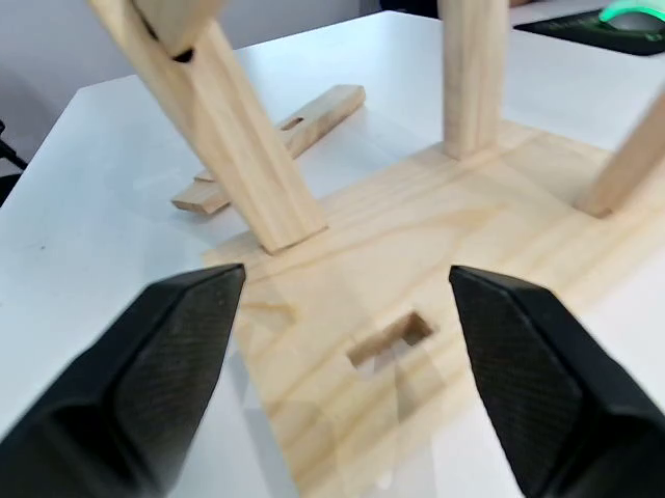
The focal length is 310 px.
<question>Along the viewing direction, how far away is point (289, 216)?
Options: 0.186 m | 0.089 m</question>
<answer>0.186 m</answer>
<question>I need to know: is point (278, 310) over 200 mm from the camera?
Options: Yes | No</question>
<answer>No</answer>
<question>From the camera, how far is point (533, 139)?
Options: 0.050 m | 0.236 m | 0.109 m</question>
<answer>0.236 m</answer>
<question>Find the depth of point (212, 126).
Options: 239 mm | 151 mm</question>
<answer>151 mm</answer>
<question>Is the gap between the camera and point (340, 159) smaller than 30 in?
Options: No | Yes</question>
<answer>Yes</answer>
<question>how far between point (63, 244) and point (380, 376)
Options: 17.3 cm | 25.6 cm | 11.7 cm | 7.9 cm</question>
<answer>25.6 cm</answer>
